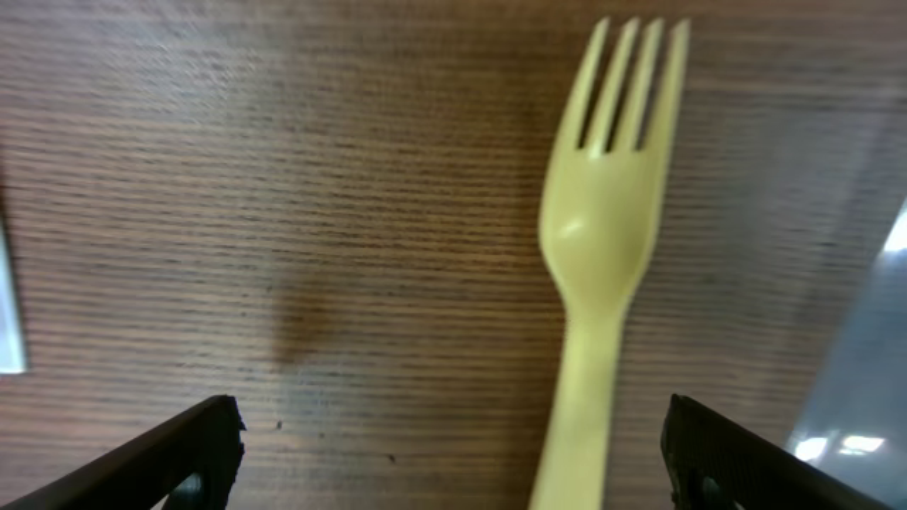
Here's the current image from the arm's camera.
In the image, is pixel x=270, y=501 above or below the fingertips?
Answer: Below.
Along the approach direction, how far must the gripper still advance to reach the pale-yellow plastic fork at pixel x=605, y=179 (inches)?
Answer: 1.0 inches.
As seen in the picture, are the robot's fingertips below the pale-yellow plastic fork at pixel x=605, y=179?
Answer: Yes.
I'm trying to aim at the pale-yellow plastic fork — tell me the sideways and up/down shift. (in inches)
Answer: Right: 1.3 inches, up: 1.7 inches.
